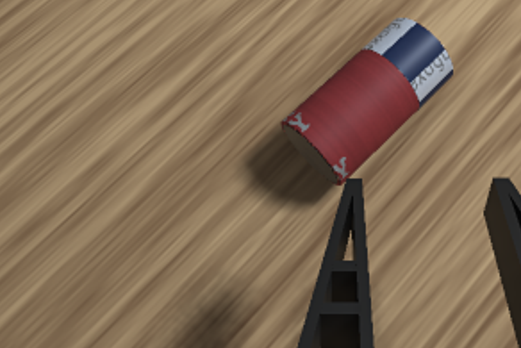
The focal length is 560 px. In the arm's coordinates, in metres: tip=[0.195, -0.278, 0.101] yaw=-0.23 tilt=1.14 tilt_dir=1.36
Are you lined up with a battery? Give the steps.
Battery: at (368, 99)
Where the gripper would land if it went straight down: (408, 240)
Error right in the image ~ -0.010 m
Error up in the image ~ 0.035 m
Image right, in the arm's axes = (cos(yaw), sin(yaw)) = (cos(-0.23), sin(-0.23)) = (0.974, -0.228)
Image up, in the arm's axes = (-sin(yaw), cos(yaw)) = (0.228, 0.974)
Move = error right * image right + error up * image up = -0.010 * (0.974, -0.228) + 0.035 * (0.228, 0.974) = (-0.002, 0.036) m
New position = tip + move = (0.195, -0.278) + (-0.002, 0.036) = (0.193, -0.242) m
Length of the move = sqrt((-0.002)**2 + 0.036**2) = 0.036 m
Lined up (within 0.02 m)? 0.036 >= 0.02, so no
